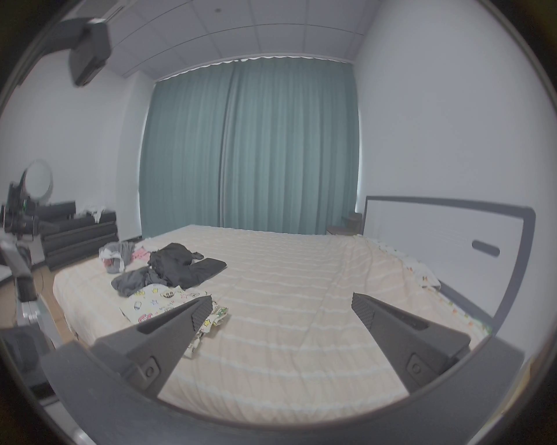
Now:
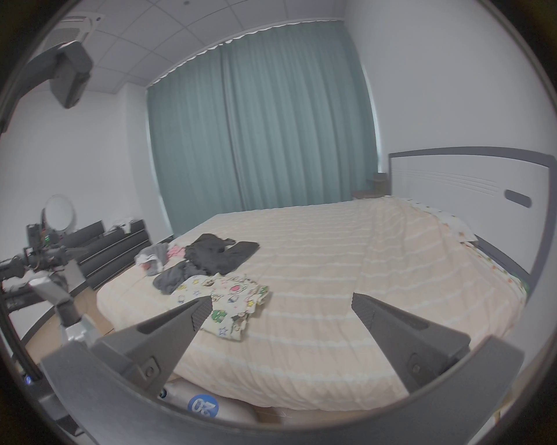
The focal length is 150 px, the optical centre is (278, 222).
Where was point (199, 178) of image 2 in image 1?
[181, 184]
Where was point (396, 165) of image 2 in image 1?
[371, 207]
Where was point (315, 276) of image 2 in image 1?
[275, 305]
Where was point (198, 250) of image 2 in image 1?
[163, 258]
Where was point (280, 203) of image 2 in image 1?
[255, 226]
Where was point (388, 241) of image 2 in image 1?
[352, 279]
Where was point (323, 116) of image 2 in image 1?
[312, 151]
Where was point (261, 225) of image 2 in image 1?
[232, 245]
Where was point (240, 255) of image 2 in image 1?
[206, 271]
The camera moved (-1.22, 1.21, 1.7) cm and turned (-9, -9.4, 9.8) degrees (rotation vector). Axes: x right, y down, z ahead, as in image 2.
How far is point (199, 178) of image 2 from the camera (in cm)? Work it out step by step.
Match in image 1: (181, 184)
Lens distortion: too large to triangulate
Estimated depth ≈ 199.4 cm
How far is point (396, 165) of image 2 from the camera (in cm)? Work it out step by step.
Match in image 1: (371, 207)
Lens distortion: too large to triangulate
Estimated depth ≈ 113.2 cm
